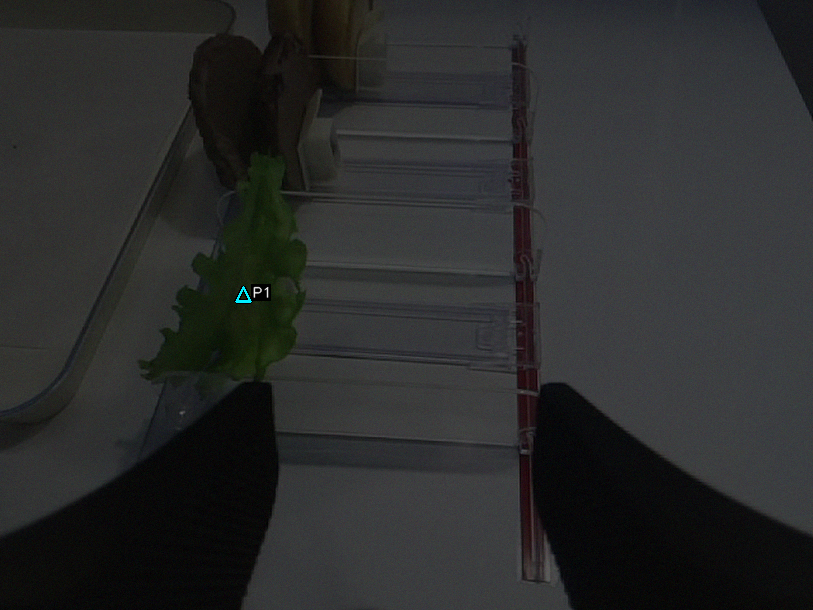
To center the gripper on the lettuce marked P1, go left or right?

Left.

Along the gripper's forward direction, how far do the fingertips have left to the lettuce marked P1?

~0.121 metres.

